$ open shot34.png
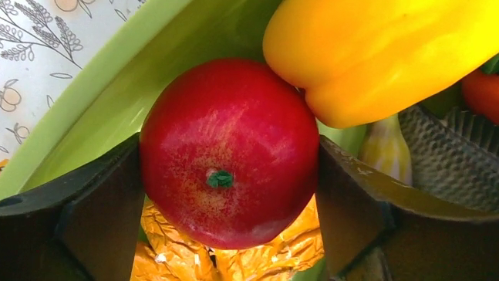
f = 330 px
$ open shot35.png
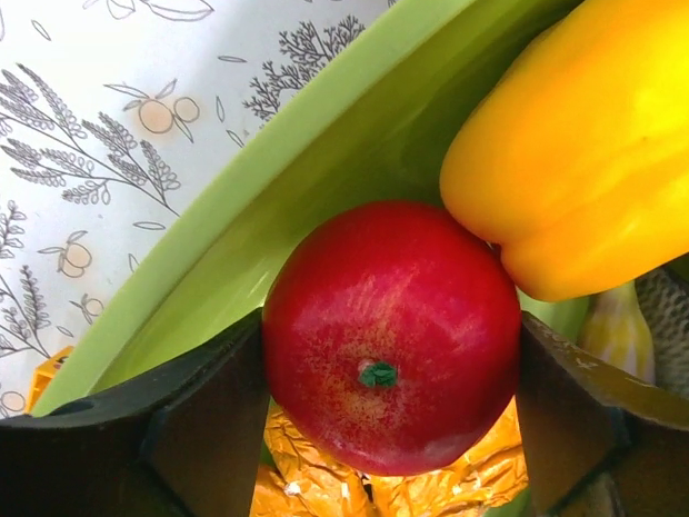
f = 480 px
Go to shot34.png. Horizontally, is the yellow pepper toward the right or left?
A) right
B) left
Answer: A
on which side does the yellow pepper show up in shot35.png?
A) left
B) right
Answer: B
